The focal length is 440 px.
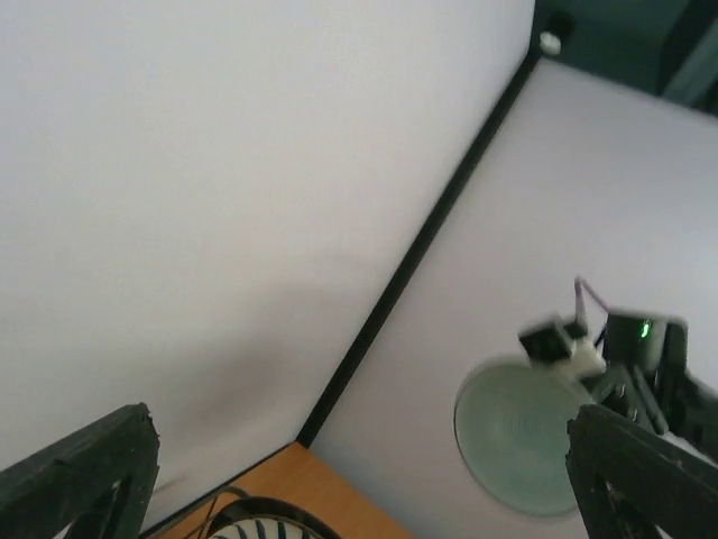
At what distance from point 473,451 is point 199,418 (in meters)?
0.324

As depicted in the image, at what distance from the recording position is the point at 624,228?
797mm

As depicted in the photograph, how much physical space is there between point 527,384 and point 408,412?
2.020ft

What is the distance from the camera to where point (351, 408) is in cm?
94.7

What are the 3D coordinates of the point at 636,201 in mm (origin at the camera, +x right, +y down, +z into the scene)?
(514, -126, 794)

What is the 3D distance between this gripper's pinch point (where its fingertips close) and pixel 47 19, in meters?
0.208

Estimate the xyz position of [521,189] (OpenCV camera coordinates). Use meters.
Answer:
(0.327, -0.161, 0.865)

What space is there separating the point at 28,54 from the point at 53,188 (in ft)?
0.226

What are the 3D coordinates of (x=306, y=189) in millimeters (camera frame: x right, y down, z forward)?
(-48, -80, 433)

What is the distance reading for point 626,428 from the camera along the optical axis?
0.077 meters

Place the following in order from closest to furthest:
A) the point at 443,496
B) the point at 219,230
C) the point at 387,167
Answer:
1. the point at 219,230
2. the point at 387,167
3. the point at 443,496

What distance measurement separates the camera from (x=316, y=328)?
0.684 m

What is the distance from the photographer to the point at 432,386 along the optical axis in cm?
89.4

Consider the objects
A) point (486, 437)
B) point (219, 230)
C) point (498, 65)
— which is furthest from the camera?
point (498, 65)

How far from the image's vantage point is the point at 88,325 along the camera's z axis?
0.972 ft

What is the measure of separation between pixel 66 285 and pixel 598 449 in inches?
11.43

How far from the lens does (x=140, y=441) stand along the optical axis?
8.9 centimetres

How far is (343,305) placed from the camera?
0.737 metres

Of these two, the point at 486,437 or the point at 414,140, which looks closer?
the point at 486,437

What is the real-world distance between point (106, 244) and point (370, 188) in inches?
13.94

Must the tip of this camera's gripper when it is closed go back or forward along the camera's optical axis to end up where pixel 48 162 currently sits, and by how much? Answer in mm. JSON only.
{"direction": "forward", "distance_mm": 123}

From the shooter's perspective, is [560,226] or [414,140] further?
[560,226]

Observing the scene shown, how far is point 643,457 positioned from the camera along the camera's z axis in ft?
0.226

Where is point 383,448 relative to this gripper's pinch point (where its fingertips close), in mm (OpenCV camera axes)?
(57, 337, 822)

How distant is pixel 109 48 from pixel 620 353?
495 mm

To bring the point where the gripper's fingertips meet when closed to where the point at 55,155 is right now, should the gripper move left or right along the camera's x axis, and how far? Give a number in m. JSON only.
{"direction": "left", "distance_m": 0.153}

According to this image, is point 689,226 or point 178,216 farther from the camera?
point 689,226
